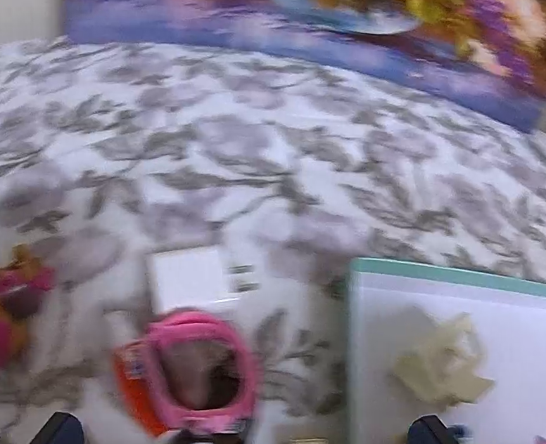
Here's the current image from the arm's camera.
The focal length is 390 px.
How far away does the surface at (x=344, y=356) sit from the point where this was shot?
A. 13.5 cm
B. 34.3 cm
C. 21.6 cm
C. 21.6 cm
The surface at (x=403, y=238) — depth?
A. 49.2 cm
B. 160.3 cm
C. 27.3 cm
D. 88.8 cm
C. 27.3 cm
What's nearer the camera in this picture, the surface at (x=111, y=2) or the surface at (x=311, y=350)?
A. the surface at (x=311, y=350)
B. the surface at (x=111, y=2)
A. the surface at (x=311, y=350)
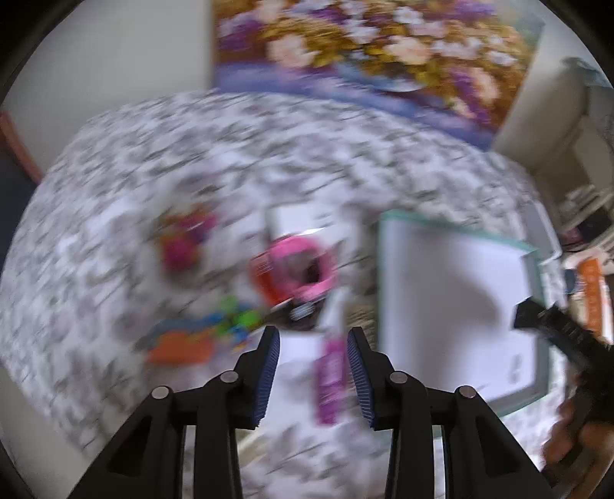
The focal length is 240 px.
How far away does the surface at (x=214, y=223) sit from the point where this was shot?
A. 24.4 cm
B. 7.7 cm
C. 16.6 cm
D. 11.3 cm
A. 24.4 cm
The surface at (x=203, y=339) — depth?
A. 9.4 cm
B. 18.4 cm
B. 18.4 cm
